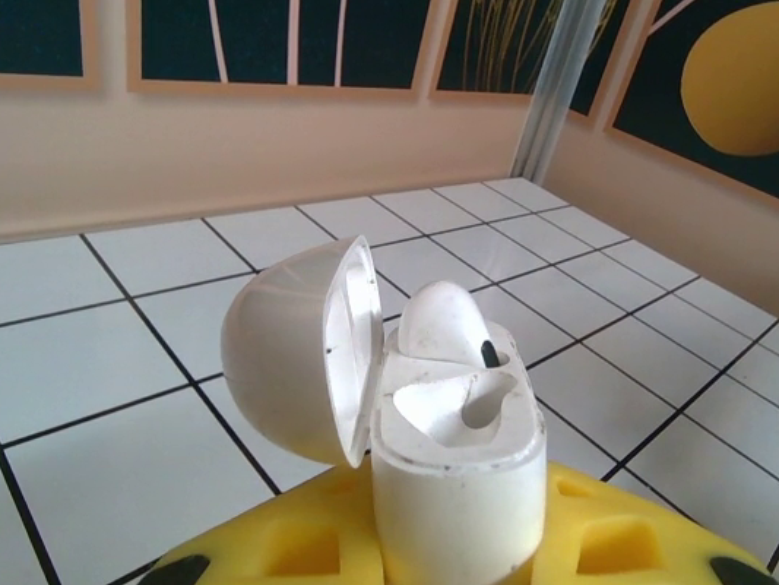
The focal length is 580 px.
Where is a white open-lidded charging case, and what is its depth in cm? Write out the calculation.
Location: (450, 423)
Edge pixels: (281, 262), (531, 555)
Size in pixels = √((531 - 281)² + (555 - 262)²) = 385 px
Physical size ≈ 4.5 cm
Depth = focal length · physical size / size in pixels = 580 · 4.5 / 385 = 6.8 cm
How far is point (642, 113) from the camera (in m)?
0.797
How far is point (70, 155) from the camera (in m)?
0.467
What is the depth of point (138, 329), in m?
0.382
